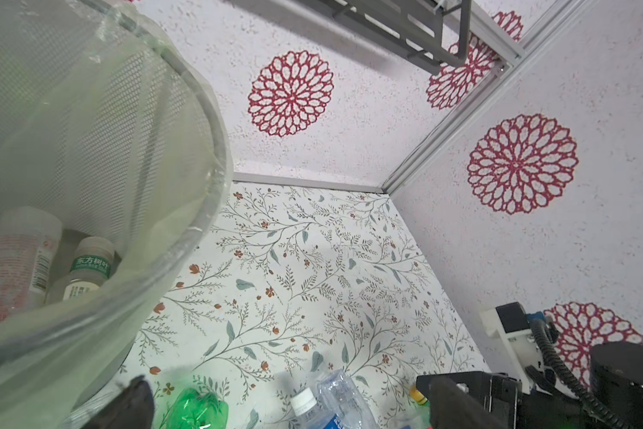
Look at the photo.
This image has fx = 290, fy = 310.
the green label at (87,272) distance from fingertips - 13 in
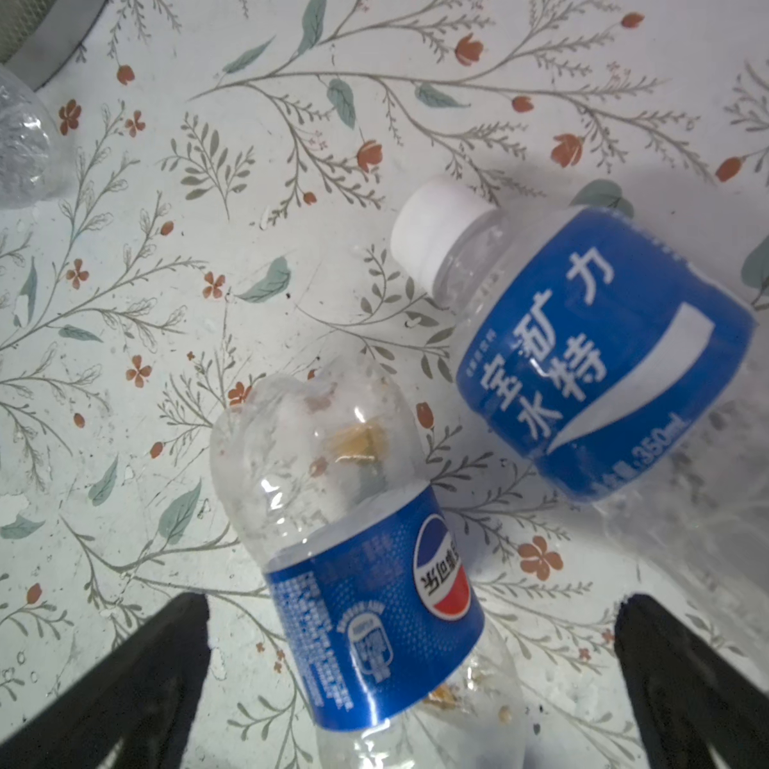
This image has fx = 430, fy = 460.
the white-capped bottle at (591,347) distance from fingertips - 3 in
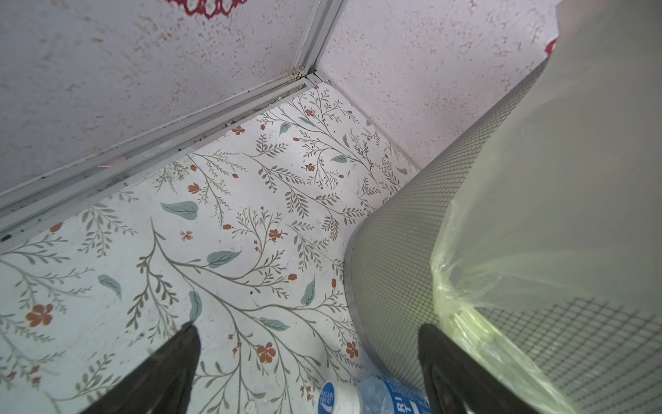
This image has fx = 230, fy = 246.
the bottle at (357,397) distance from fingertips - 5 in
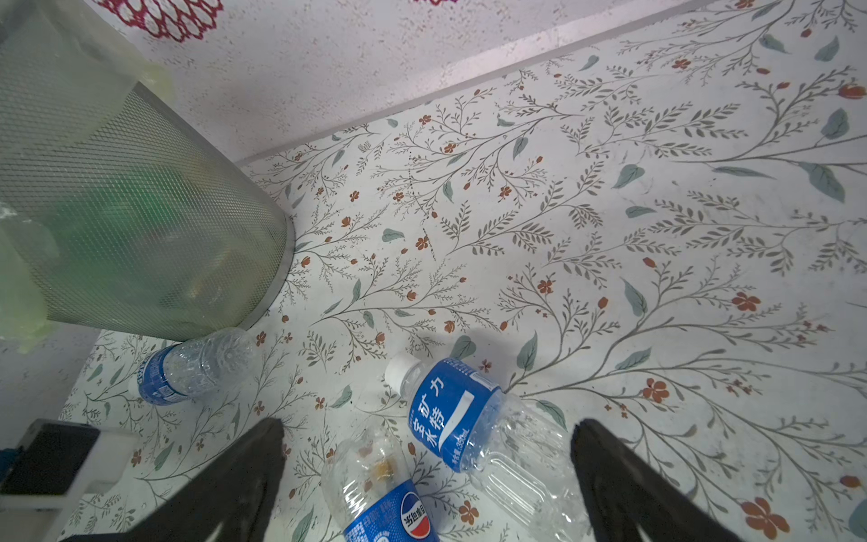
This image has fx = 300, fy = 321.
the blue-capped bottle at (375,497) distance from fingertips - 7 in
